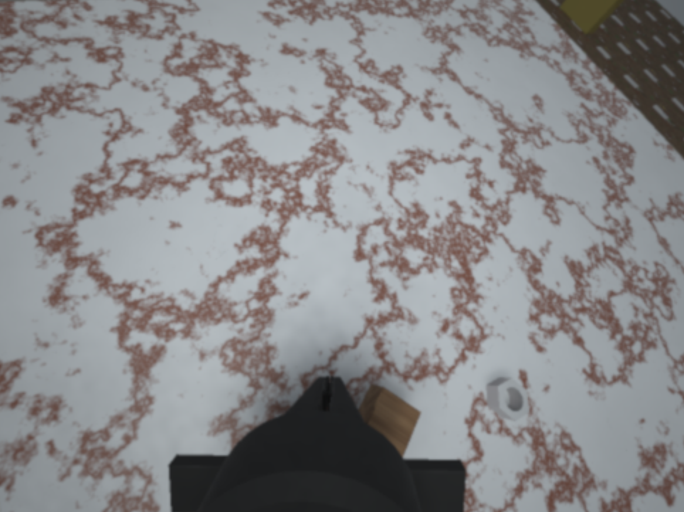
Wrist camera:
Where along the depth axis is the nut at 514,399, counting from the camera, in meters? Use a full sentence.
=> The nut at 514,399 sits 0.212 m from the camera.
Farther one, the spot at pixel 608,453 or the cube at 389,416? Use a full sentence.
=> In this photo, of the spot at pixel 608,453 and the cube at 389,416, the more distant one is the spot at pixel 608,453.
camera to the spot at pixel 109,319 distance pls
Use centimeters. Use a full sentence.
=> Measured from the camera, the spot at pixel 109,319 is 18.1 cm away.
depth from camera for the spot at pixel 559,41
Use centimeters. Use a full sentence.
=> The spot at pixel 559,41 has a depth from the camera of 45.7 cm.
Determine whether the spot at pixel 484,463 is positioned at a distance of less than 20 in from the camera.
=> yes
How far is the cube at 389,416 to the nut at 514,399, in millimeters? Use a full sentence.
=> The vector from the cube at 389,416 to the nut at 514,399 has a length of 117 mm.
